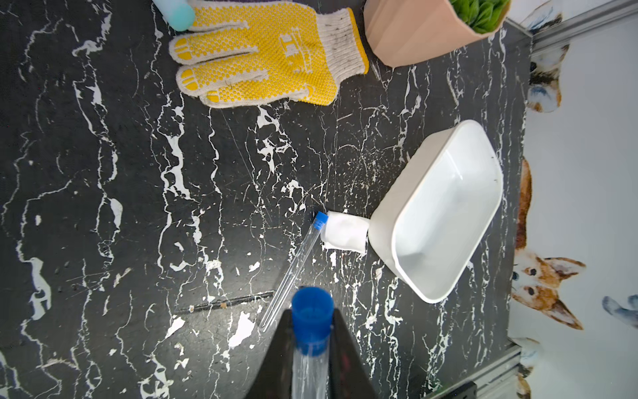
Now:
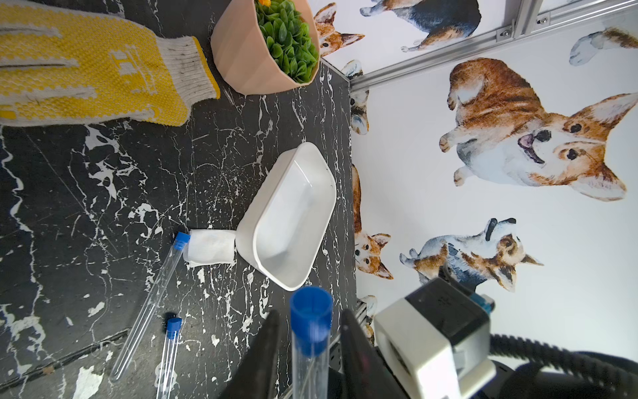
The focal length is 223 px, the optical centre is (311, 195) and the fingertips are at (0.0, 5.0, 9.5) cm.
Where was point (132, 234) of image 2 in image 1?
[282, 207]
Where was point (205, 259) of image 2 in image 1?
[339, 243]
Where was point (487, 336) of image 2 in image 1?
out of view
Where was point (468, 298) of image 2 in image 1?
out of view
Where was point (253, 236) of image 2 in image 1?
[392, 230]
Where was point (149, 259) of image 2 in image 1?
[293, 233]
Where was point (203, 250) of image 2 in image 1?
[338, 234]
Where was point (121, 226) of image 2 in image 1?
[275, 199]
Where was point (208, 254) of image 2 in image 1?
[341, 239]
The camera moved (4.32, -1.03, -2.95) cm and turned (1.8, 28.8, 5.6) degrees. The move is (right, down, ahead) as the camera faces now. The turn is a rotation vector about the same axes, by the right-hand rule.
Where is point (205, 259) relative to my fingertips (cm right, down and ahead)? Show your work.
Match in image 1: (339, 243)
Lens distortion: small
Corrected for the turn = (339, 243) rotated by (-1.8, -28.8, -5.6) degrees = (228, 256)
Parallax in x = 228 - 205 = 23 px
Pixels from centre = 228 - 311 = -83 px
Depth = (focal length · move right - pixels from centre · move ahead) / parallax = (223 · 4.32 - (-83) · (-2.95)) / 23 = (963.36 - 244.85) / 23 = 718.51 / 23 = 31.2 cm
Right of the camera ≈ -14.8 cm
Down from the camera ≈ 8.4 cm
Offset = (right, down, depth) - fingertips = (-14.8, 8.4, 31.2) - (0.0, 5.0, 9.5) = (-14.8, 3.4, 21.7) cm
Would the fingertips close on that exact spot? no
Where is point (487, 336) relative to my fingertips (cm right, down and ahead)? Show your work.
Match in image 1: out of view, so can't triangulate
Estimated depth ≈ 11.3 cm
Right of the camera ≈ 8.9 cm
Down from the camera ≈ 6.7 cm
Offset = (right, down, depth) - fingertips = (8.9, 6.7, 11.3) - (0.0, 5.0, 9.5) = (8.9, 1.7, 1.8) cm
Would the fingertips close on that exact spot? no
